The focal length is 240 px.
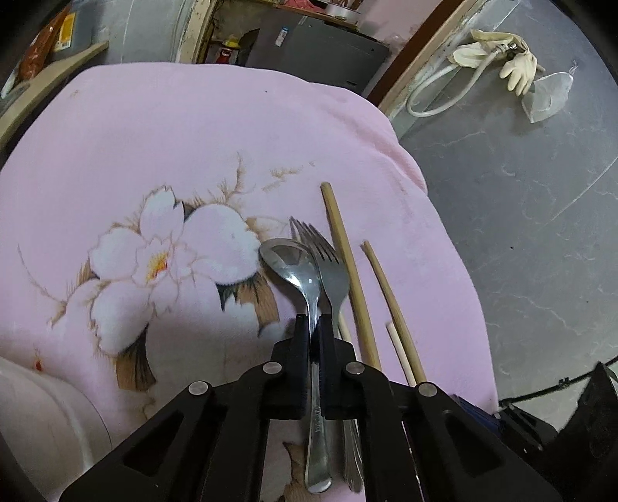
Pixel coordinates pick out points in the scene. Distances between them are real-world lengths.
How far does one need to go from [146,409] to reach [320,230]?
0.484 ft

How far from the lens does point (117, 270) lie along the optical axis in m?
0.09

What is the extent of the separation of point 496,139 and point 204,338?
0.86 m

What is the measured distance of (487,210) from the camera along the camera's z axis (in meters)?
0.58

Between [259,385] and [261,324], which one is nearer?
[259,385]

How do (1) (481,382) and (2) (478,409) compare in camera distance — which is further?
(1) (481,382)

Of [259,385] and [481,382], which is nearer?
[259,385]

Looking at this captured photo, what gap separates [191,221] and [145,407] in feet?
0.33

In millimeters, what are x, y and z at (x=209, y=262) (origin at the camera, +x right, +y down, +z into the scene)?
(-52, 1, 115)

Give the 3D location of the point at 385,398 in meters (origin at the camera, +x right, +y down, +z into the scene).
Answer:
(0.023, 0.041, 0.060)

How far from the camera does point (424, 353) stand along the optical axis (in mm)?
148

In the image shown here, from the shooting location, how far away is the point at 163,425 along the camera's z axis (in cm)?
4.5

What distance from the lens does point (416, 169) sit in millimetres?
270

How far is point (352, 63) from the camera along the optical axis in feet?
2.65

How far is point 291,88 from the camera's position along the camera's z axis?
0.25 metres

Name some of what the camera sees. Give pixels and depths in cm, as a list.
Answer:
- shiny stainless steel spoon [293,263]: 13.3 cm
- steel fork [328,263]: 14.4 cm
- pink floral cloth [162,154]: 13.1 cm

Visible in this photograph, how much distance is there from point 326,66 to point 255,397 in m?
1.18

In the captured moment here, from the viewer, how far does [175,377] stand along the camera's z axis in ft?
0.27
